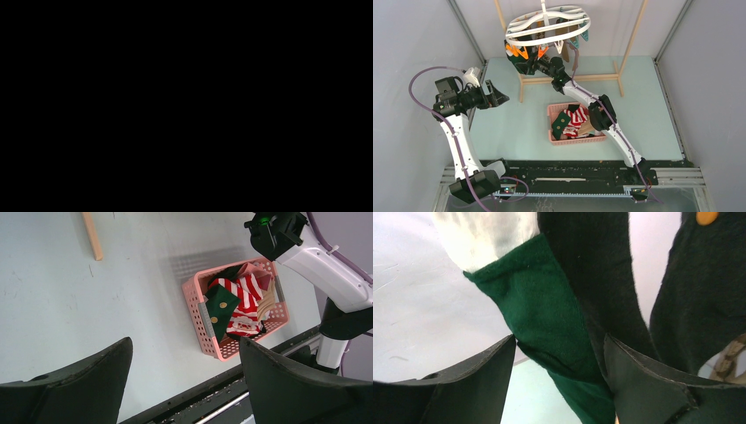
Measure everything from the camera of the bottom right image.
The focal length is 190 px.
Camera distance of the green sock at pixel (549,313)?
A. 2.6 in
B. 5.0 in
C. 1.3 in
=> B.
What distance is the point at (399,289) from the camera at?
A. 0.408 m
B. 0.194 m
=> A.
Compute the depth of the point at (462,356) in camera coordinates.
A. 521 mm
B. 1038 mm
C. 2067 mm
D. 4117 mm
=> A.
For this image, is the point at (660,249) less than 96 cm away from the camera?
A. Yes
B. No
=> A.
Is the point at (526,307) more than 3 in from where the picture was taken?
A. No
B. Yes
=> B.
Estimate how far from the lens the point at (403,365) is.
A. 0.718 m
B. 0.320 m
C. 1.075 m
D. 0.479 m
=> D.
